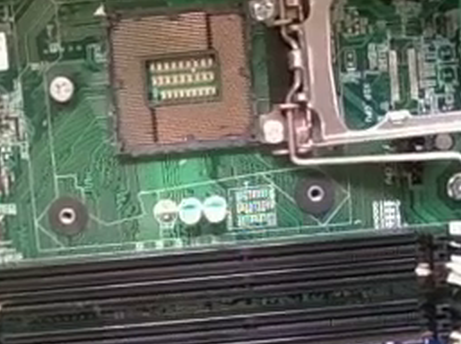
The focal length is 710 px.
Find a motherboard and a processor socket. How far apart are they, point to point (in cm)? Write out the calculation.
Motherboard: at (61, 224), depth: about 21.4 cm
Processor socket: at (176, 79), depth: about 20.9 cm
Offset in the image plane: about 5.5 cm
Depth offset = 21.4 - 20.9 = 0.5 cm
Total distance = sqrt(offset in the image plane^2 + depth offset^2) = sqrt(5.5^2 + 0.5^2) = 5.5 cm
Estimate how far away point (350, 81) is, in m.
0.208
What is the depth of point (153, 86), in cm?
20.9
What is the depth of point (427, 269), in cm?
20.6
